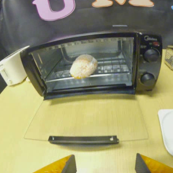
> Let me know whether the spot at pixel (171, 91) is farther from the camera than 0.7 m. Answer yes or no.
No.
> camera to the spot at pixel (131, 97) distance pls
0.33 m.
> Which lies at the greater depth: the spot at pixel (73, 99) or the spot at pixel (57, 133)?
The spot at pixel (73, 99).
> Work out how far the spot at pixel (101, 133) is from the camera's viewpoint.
0.24 m.
